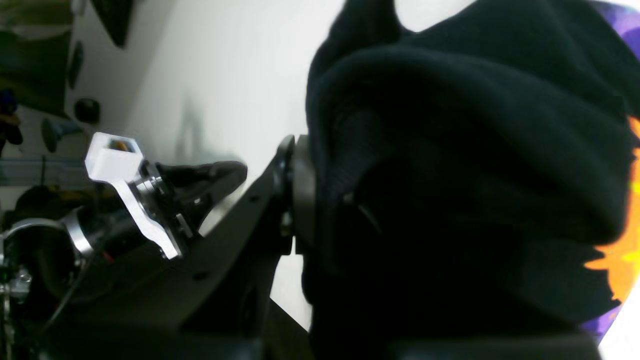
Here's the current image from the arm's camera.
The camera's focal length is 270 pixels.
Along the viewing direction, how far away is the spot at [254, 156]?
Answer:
~34.1cm.
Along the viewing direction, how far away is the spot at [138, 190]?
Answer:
~29.2cm.
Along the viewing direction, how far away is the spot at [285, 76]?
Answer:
~31.2cm.
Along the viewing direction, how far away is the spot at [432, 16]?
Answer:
~21.7cm.
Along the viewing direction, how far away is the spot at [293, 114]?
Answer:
~30.4cm.
